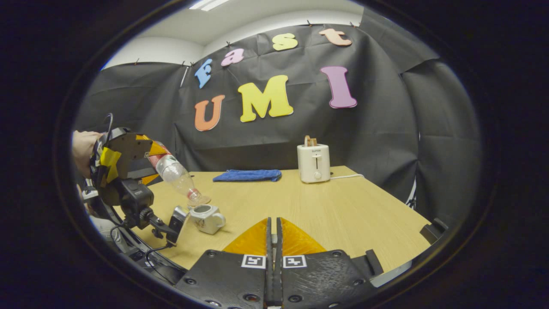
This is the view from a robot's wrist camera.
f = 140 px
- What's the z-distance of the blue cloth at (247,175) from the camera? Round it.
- 0.69 m.
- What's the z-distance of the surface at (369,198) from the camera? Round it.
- 0.32 m.
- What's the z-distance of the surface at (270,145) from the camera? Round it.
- 0.81 m.
